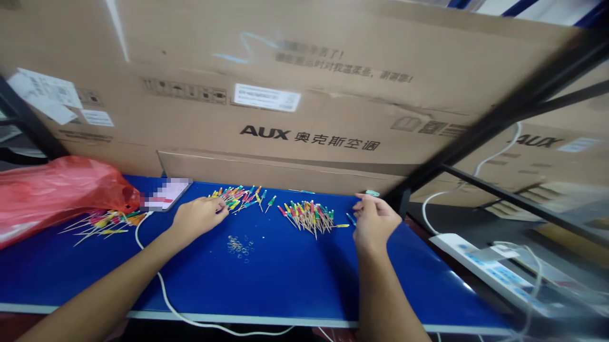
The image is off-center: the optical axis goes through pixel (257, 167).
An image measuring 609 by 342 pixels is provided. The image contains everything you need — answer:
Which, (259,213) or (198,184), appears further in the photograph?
(198,184)

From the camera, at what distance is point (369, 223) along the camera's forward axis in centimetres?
29.2

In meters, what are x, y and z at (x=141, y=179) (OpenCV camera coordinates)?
(-0.410, 0.054, 0.536)

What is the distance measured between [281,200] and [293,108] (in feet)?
1.18

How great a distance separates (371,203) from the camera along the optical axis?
0.31m

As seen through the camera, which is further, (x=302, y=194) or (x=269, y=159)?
(x=302, y=194)

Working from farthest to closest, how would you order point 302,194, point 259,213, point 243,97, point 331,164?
point 302,194 > point 331,164 > point 259,213 > point 243,97

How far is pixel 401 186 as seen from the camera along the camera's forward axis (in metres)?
0.55

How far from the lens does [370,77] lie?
320mm

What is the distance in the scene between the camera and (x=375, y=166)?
485 mm

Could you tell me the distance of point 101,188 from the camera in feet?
1.39

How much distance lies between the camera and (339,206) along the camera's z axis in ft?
1.68

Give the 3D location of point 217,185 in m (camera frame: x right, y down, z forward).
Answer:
(-0.145, 0.086, 0.545)

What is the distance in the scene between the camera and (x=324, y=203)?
519 mm

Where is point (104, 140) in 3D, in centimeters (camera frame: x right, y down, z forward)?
(-43.4, -10.1, 43.1)

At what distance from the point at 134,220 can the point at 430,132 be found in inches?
32.37

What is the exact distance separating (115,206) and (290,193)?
1.632 ft

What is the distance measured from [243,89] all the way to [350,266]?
561mm

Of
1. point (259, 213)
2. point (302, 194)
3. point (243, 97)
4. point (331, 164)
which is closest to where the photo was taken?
point (243, 97)

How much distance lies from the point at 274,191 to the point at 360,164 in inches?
11.88

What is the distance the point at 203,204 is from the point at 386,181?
59.6 cm

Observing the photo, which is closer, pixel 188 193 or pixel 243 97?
pixel 243 97

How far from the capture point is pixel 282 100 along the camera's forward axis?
1.134ft
